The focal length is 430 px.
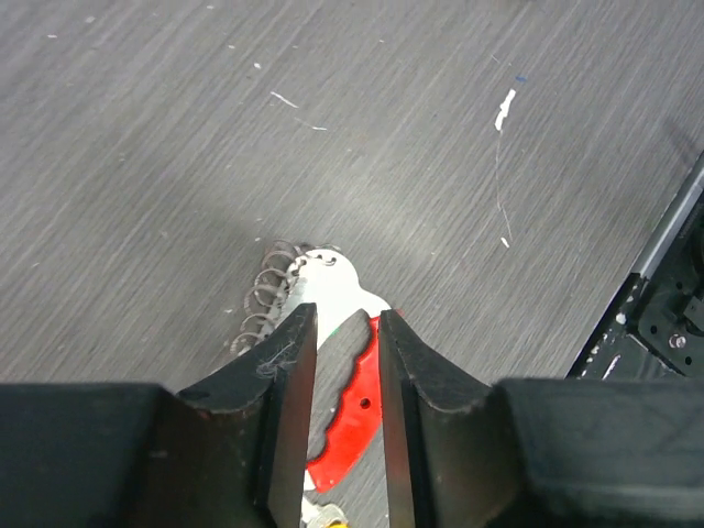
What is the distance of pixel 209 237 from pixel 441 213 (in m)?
0.145

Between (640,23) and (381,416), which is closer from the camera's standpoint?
(381,416)

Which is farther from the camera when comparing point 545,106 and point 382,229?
point 545,106

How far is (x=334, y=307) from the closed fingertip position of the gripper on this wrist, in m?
0.110

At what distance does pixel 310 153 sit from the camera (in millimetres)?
261

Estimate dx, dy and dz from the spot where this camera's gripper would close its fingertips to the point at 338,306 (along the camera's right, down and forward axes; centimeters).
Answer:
(-0.6, 0.7, 11.0)

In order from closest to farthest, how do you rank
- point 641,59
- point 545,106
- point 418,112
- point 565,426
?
point 565,426, point 418,112, point 545,106, point 641,59

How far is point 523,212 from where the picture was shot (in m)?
0.296

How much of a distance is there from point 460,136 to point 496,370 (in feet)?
0.519

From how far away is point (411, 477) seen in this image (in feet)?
0.212

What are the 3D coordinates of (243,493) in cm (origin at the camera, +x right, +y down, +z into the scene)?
(-1.6, 3.3, 6.3)

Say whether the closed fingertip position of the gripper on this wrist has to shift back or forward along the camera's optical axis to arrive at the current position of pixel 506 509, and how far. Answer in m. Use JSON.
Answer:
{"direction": "back", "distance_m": 0.113}

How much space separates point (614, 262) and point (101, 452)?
353 millimetres

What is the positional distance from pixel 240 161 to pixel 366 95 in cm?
9.0

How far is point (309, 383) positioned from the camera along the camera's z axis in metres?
0.123

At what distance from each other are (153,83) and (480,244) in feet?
0.727

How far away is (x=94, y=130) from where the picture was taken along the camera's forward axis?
0.232m

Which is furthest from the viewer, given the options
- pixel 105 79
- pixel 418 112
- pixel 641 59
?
pixel 641 59

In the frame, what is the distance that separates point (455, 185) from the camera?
0.932 feet

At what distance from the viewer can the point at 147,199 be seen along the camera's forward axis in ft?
0.780

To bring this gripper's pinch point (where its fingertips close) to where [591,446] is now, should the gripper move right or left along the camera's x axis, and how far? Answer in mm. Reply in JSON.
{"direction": "right", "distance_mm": 20}

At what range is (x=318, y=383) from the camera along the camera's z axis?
0.853ft

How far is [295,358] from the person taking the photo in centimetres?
9.6

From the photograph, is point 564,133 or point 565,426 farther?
point 564,133

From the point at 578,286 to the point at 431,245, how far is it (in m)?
0.117

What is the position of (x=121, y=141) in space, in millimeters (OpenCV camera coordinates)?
(-127, -68, 235)

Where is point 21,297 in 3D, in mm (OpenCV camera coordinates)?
(-173, 17, 222)
